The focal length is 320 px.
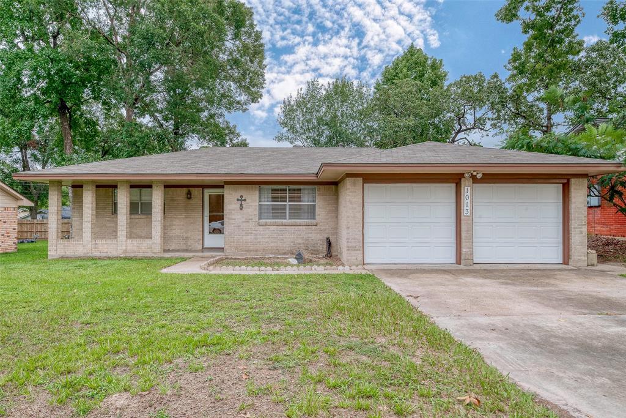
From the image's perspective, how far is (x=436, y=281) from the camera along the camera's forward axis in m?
6.52

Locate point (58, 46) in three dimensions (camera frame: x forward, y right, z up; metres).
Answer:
(16.08, -12.73, 8.10)

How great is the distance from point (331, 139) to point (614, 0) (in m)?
19.4

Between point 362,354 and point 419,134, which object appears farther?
point 419,134

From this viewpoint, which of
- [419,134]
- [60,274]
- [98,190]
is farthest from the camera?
[419,134]

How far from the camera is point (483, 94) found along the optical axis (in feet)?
69.2

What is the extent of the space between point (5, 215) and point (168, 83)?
10587mm

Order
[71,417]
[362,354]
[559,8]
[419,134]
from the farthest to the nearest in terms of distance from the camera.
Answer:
[419,134]
[559,8]
[362,354]
[71,417]

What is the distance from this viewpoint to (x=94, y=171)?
9727mm

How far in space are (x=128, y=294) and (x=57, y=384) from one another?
2909 mm

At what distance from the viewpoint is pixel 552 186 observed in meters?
8.47

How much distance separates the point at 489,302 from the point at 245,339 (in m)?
3.79

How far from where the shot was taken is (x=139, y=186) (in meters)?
11.3

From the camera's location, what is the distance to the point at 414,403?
2.36 metres

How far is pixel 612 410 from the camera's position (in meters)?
2.27

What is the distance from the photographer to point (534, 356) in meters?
3.12

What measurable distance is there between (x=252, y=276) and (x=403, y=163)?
4.40 m

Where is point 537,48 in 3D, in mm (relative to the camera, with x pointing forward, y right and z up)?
(10234, 7132, 5118)

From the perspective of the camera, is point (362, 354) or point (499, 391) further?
point (362, 354)

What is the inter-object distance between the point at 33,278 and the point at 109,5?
1741 centimetres

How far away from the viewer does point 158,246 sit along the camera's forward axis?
402 inches

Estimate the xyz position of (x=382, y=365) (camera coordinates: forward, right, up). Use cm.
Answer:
(294, 64, -142)

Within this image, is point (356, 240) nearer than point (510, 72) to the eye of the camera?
Yes
